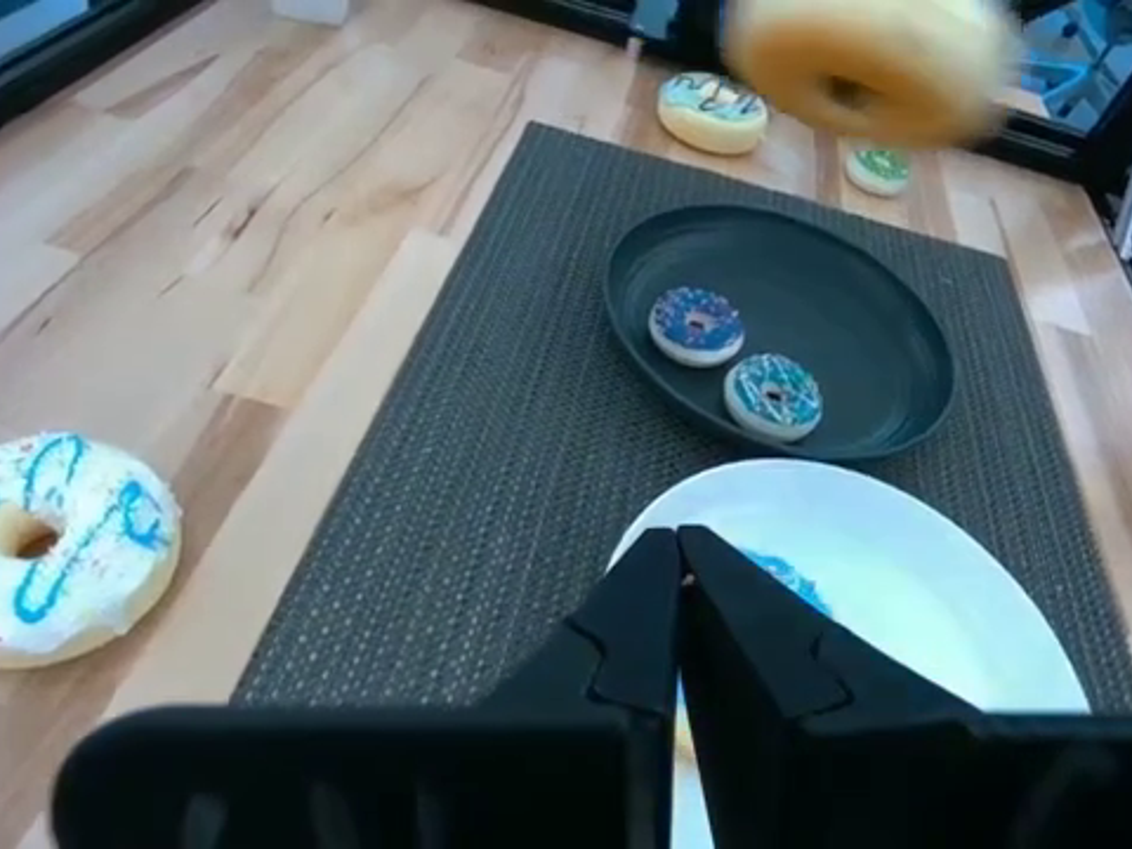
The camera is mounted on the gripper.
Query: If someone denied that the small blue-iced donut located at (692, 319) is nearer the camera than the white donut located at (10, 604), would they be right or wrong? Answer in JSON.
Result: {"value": "right"}
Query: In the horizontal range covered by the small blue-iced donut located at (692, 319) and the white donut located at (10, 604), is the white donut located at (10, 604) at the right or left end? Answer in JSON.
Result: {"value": "left"}
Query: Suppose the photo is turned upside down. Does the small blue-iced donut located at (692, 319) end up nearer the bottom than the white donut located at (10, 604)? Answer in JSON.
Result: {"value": "yes"}
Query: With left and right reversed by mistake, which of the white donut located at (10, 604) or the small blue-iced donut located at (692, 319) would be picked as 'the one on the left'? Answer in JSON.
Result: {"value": "the small blue-iced donut"}
